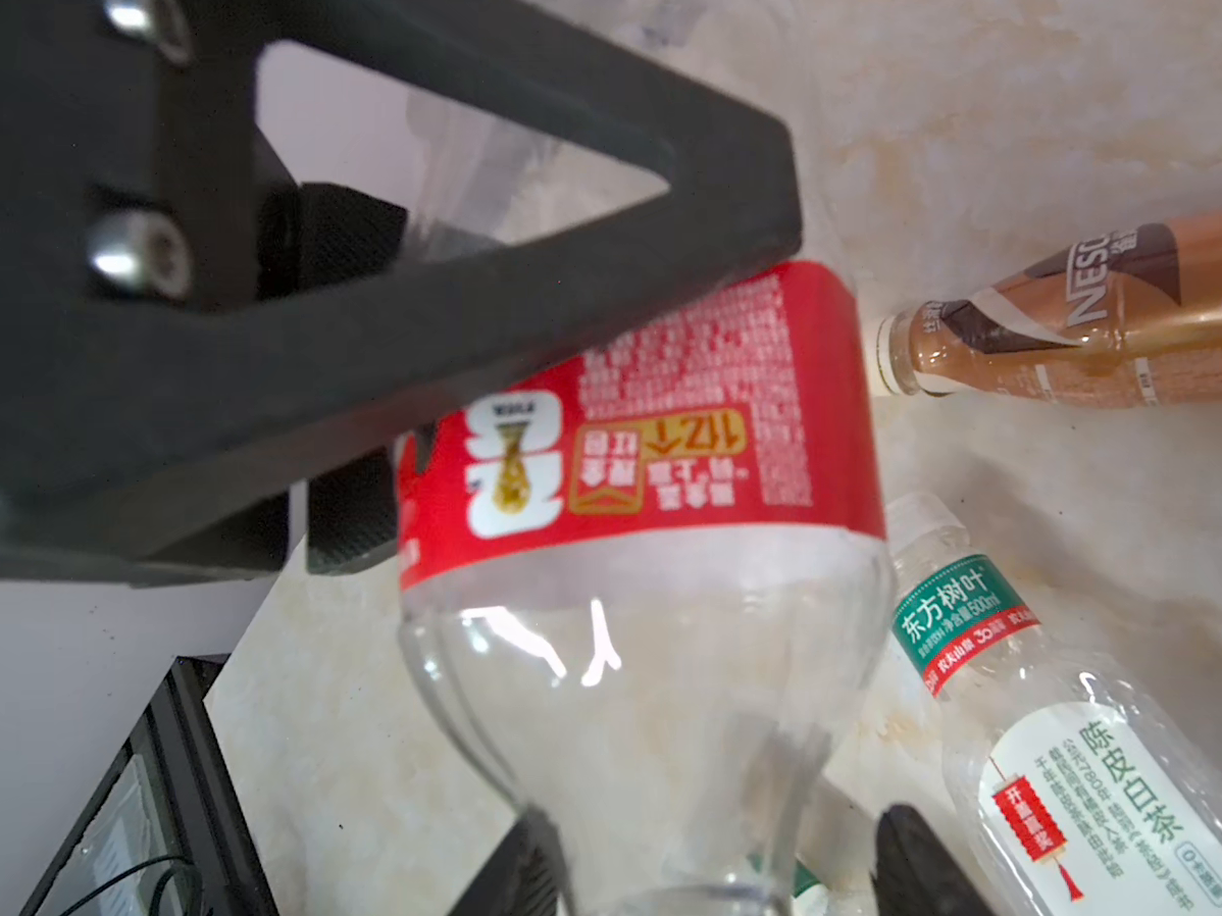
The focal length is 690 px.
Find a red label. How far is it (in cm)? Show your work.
Location: (702, 423)
Edges: (434, 442), (867, 397)
Size in pixels = sqrt((867 - 434)**2 + (442 - 397)**2) = 435 px
Physical size ~ 4.9 cm
Distance from the camera = focal length * physical size / size in pixels = 690 * 4.9 / 435 = 7.8 cm
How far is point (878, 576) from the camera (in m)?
0.080
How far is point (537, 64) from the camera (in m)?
0.074
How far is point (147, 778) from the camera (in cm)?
51.2
